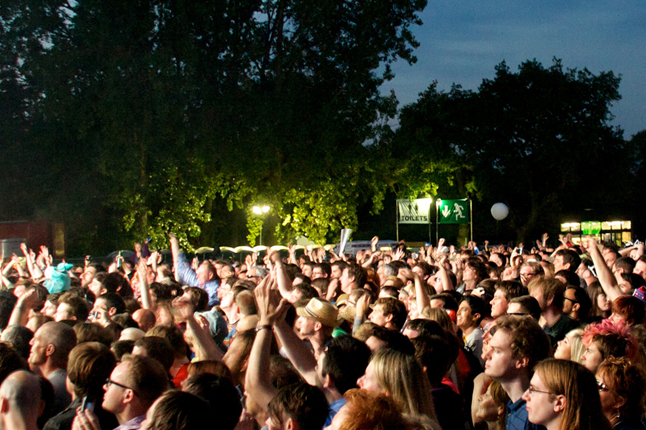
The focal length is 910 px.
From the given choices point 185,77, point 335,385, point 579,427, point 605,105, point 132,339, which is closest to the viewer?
point 579,427

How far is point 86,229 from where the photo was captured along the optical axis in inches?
1162

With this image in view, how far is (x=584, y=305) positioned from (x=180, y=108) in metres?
21.1

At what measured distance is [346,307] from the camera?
8.60 metres

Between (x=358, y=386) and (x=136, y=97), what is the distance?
24085 mm

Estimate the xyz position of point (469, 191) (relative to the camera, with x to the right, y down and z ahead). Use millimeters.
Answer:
(6695, -1080, 41013)

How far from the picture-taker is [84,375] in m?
4.86

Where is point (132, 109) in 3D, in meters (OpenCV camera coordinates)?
(-5.58, -3.13, 27.65)

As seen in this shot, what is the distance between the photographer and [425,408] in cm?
418

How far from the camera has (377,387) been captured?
424 centimetres

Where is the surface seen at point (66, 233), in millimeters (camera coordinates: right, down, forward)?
(-8099, 539, 30392)

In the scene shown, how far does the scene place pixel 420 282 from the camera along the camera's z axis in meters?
7.20

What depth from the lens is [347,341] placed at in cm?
490

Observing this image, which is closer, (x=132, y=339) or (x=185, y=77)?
(x=132, y=339)

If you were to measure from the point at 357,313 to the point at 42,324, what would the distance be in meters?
2.34

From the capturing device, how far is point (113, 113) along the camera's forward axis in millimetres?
27259

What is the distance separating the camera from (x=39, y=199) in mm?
31087

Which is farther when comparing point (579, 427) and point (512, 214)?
point (512, 214)

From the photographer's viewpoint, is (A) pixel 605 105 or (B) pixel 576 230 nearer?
(B) pixel 576 230

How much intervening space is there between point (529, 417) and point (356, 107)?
26152 mm

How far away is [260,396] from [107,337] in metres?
1.73

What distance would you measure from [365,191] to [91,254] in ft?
29.9

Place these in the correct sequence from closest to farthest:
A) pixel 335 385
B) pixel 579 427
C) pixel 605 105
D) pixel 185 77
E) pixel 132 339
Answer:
pixel 579 427 < pixel 335 385 < pixel 132 339 < pixel 185 77 < pixel 605 105
